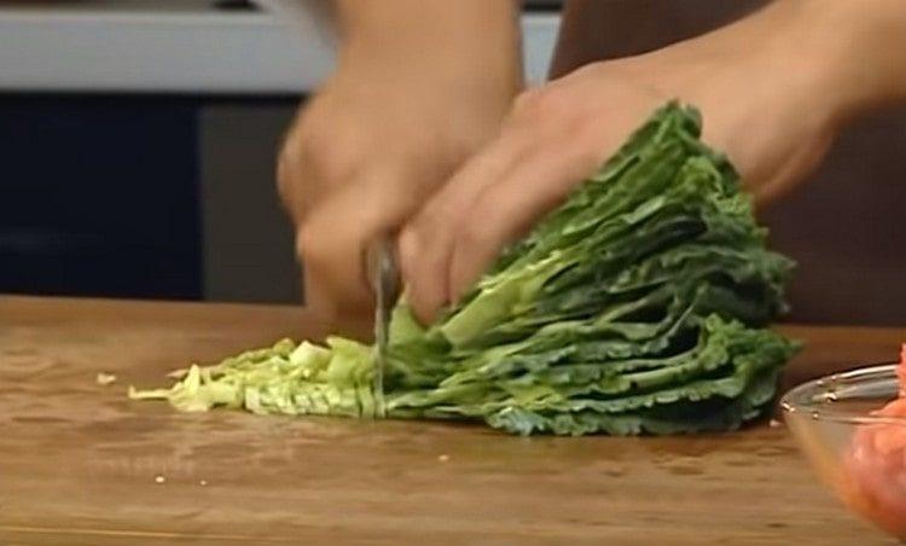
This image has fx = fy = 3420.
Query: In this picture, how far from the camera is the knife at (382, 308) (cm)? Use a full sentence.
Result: The knife at (382, 308) is at a depth of 131.8 centimeters.
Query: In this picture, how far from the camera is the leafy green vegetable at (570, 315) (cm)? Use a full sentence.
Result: The leafy green vegetable at (570, 315) is at a depth of 125.1 centimeters.
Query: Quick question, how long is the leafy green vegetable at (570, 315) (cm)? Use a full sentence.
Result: The length of the leafy green vegetable at (570, 315) is about 24.2 centimeters.
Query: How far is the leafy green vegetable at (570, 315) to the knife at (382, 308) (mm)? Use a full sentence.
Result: As the crow flies, the leafy green vegetable at (570, 315) to the knife at (382, 308) is 97 millimeters.
